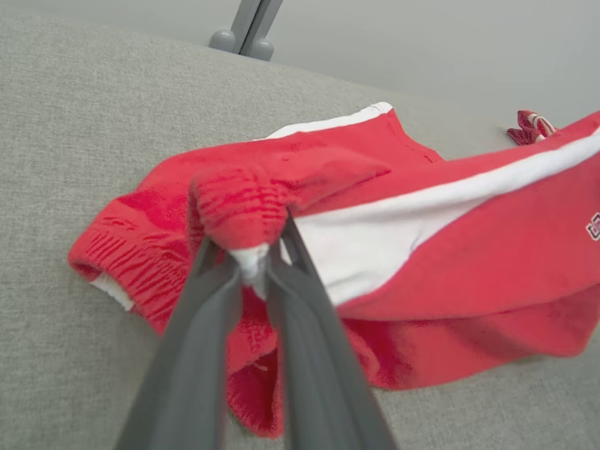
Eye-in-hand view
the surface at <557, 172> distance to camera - 0.202 meters
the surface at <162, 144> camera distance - 0.230 meters
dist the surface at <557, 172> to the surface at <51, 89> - 0.286 meters
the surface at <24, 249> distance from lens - 0.159 meters
